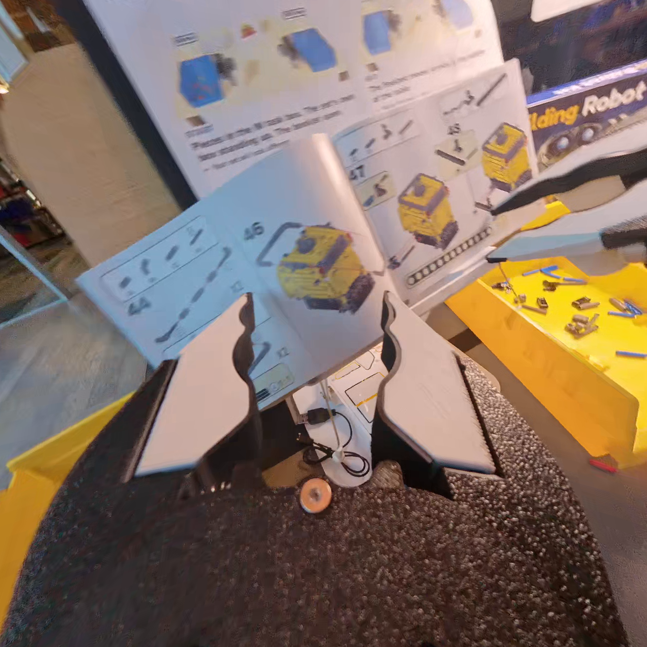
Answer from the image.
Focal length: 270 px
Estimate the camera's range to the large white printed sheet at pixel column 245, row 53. 16.8 centimetres
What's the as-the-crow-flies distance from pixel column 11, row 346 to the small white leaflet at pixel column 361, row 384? 359.5 centimetres
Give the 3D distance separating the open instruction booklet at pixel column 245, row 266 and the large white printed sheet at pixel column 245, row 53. 13.3 centimetres
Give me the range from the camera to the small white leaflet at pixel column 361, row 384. 34.2 centimetres
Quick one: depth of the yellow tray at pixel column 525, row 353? 28.1 centimetres
